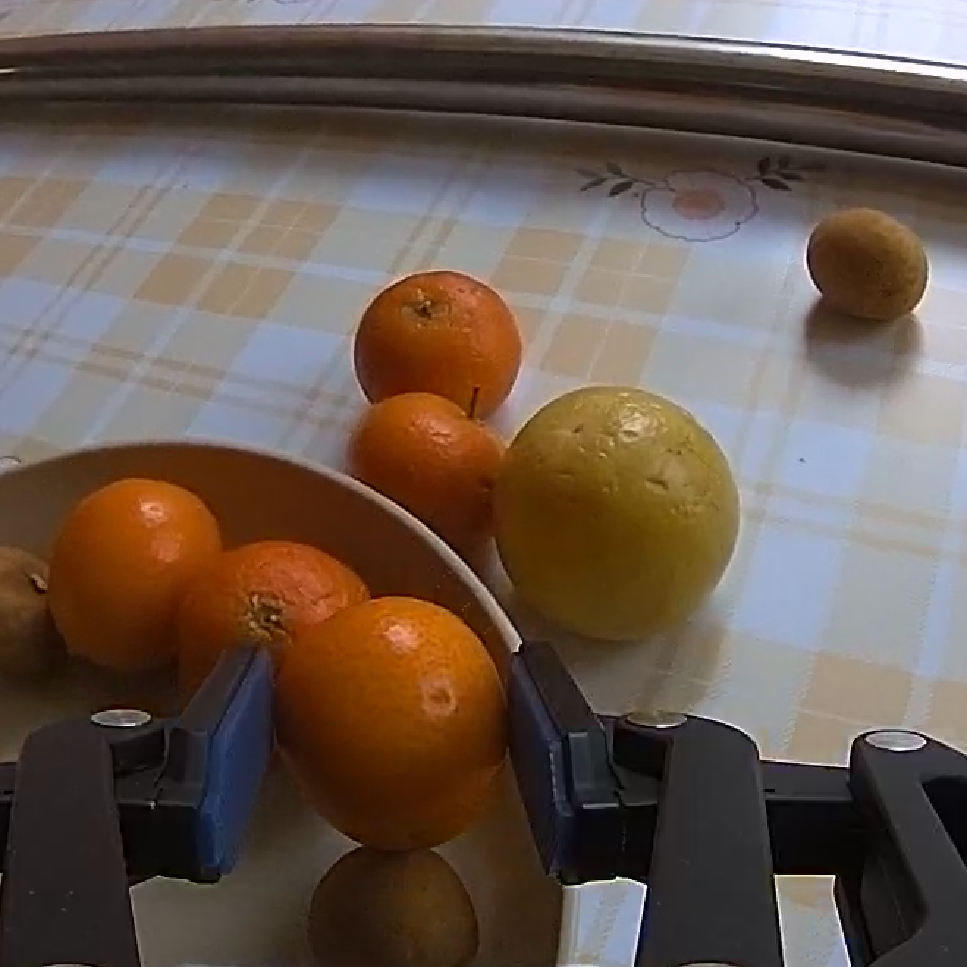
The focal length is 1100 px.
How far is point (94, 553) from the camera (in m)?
0.21
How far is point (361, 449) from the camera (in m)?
0.22
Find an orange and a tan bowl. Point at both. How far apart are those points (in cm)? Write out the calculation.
Orange: pixel (386, 696), depth ≈ 13.5 cm
Tan bowl: pixel (239, 920), depth ≈ 18.7 cm
Difference across the image ≈ 6.5 cm
Depth difference = 18.7 − 13.5 = 5.2 cm
Distance = √(difference across the image² + depth difference²) = √(6.5² + 5.2²) = 8.3 cm
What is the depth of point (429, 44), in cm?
32.5
